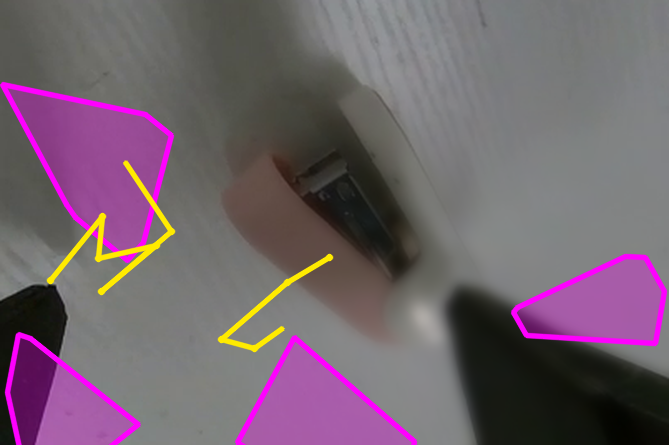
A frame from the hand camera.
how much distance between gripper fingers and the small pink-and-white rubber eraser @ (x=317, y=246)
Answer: 0.02 metres.
